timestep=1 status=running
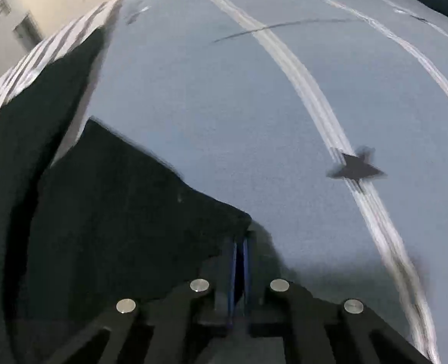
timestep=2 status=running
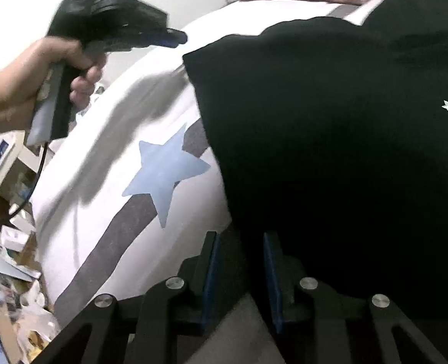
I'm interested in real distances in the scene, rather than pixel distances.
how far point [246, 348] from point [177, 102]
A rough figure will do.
26 centimetres

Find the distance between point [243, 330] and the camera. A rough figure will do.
12 centimetres

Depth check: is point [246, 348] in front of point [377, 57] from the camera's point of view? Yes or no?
yes

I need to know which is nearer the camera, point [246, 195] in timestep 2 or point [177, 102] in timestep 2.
point [246, 195] in timestep 2

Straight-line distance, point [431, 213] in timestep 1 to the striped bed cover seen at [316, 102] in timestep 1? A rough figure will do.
13 centimetres

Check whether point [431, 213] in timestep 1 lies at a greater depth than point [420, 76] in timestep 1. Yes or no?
no

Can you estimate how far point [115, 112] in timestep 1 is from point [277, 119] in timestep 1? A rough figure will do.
17 centimetres

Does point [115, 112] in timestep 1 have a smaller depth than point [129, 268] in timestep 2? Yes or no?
no

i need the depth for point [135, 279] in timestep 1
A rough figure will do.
14 centimetres

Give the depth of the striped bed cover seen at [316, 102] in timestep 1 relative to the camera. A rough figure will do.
18 centimetres

